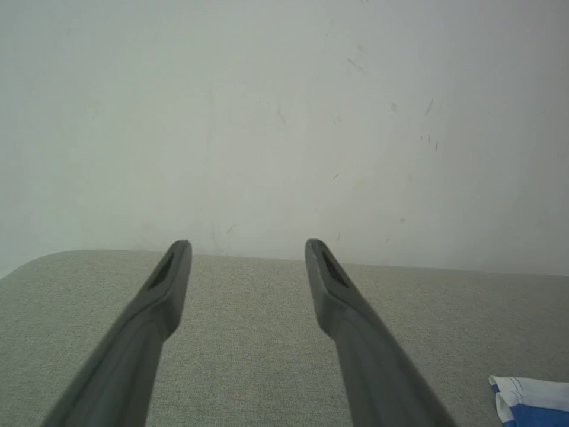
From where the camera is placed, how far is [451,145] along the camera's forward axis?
22.44 inches

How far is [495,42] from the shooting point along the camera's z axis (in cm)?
50.4

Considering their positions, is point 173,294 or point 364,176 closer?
point 173,294

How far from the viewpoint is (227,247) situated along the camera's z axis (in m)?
0.627

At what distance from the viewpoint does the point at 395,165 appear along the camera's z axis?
579mm

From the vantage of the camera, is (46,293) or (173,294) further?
(46,293)

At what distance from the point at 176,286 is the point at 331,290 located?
44 mm

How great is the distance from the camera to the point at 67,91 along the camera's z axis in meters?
0.484

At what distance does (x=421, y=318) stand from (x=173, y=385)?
0.945 feet

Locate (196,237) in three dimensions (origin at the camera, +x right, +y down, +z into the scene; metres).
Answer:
(-0.187, 0.052, 0.612)

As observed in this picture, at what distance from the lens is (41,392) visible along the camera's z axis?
0.739 ft

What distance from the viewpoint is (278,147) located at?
55.1 centimetres

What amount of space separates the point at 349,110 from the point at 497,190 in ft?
1.146

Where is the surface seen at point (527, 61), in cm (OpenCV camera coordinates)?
(42.4, -26.5, 51.9)

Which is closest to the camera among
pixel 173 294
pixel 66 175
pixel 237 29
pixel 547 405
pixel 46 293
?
pixel 173 294

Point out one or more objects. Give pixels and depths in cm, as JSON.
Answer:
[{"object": "shorts", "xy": [557, 409], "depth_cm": 24.8}]

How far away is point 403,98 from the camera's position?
531 millimetres

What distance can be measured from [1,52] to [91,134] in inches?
8.01
